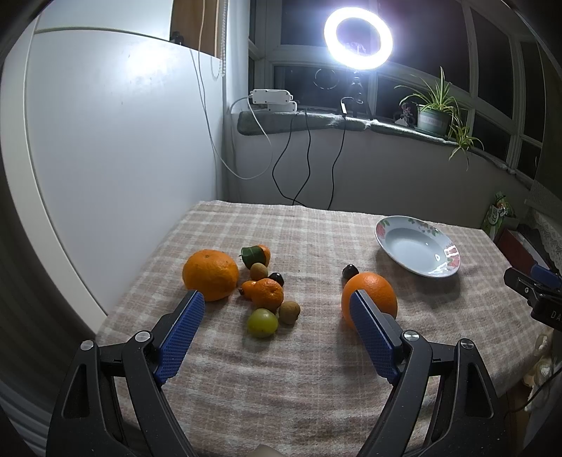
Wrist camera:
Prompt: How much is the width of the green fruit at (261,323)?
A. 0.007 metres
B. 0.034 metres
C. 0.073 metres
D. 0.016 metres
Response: B.

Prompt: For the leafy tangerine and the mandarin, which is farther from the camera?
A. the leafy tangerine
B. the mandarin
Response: A.

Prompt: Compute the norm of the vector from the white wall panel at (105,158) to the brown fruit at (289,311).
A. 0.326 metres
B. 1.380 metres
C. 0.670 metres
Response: A.

